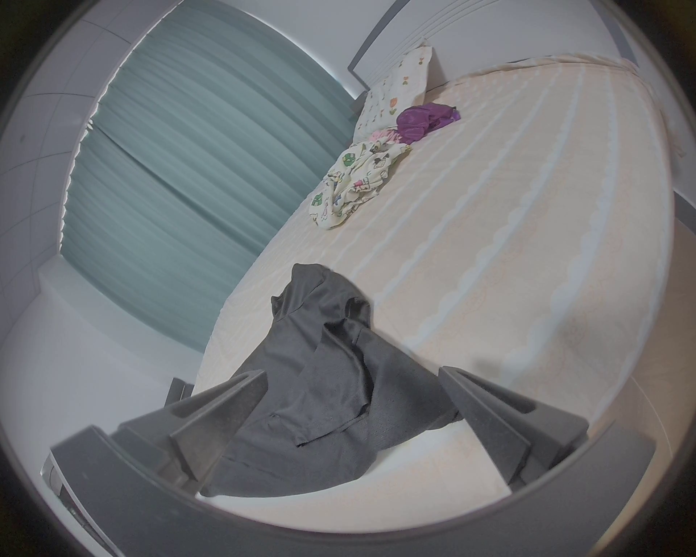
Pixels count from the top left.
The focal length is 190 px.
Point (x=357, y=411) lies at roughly 15.5 cm from the camera.
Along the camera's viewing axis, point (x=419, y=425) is 10.8 cm out.
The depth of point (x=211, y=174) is 120.4 cm.
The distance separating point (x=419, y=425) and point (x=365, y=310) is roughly 13.6 cm.
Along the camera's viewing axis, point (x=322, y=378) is 20.5 cm out.
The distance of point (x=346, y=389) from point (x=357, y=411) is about 2.8 cm.
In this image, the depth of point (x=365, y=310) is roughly 22.3 cm.
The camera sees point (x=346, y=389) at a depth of 17.8 cm.
